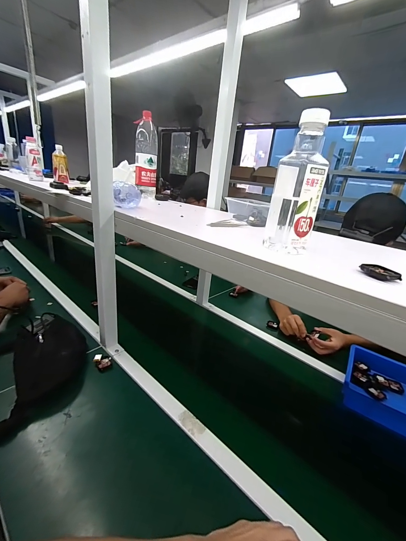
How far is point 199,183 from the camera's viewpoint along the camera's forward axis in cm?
134.1

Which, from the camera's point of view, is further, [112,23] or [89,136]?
[112,23]

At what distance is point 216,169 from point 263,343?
640 millimetres

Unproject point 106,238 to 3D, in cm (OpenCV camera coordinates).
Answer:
(-25.5, -8.5, 62.8)

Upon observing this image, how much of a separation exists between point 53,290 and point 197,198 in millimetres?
864

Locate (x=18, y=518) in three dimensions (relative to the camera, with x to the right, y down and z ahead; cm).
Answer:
(-29.1, 39.2, 37.4)

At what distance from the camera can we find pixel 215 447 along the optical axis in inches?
20.03

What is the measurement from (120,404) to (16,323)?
625 mm

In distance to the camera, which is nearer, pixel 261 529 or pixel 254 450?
pixel 261 529

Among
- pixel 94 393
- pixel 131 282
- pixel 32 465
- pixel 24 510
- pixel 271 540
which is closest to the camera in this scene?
pixel 271 540

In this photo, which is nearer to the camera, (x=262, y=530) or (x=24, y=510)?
(x=262, y=530)

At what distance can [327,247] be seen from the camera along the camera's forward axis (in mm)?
467

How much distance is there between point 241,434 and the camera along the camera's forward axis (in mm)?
552

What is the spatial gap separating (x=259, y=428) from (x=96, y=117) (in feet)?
2.62

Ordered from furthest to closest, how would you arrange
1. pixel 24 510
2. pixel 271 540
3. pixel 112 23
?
pixel 112 23 > pixel 24 510 > pixel 271 540

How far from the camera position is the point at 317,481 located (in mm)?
488

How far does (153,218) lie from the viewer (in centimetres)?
57.0

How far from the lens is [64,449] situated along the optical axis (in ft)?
1.56

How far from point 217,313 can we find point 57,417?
633 millimetres

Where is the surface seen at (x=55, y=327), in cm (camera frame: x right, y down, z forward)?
(-42.4, 16.3, 68.0)

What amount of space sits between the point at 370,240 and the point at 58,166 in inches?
55.86

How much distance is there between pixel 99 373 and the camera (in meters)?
0.65

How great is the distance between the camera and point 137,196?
0.66m
